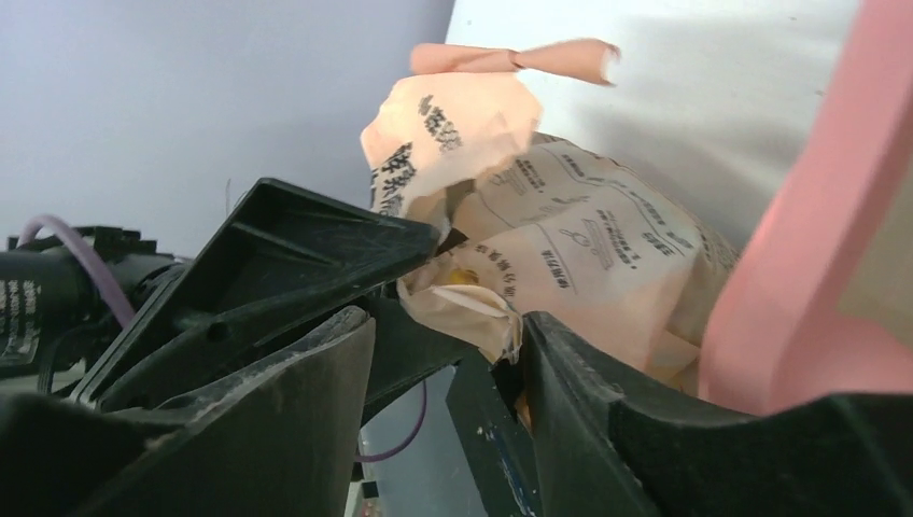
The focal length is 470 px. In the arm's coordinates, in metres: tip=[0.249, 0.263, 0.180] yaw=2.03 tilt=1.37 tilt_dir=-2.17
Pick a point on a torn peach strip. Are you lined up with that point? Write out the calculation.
Torn peach strip: pixel (572, 58)
Spot straight below the gripper: (480, 314)
Gap right in the image ≈ 0.012 m
Gap up in the image ≈ 0.094 m
Image right, in the arm's axes = (cos(yaw), sin(yaw)) = (cos(2.03), sin(2.03)) = (-0.443, 0.896)
Image up, in the arm's axes = (-sin(yaw), cos(yaw)) = (-0.896, -0.443)
Move = gap right × image right + gap up × image up = 0.012 × (-0.443, 0.896) + 0.094 × (-0.896, -0.443) = (-0.090, -0.031) m
New position = tip + move = (0.249, 0.263) + (-0.090, -0.031) = (0.159, 0.232) m
Distance to move = √((-0.090)² + (-0.031)²) = 0.095 m
Lined up (within 0.02 m)? 0.095 ≥ 0.02, so no
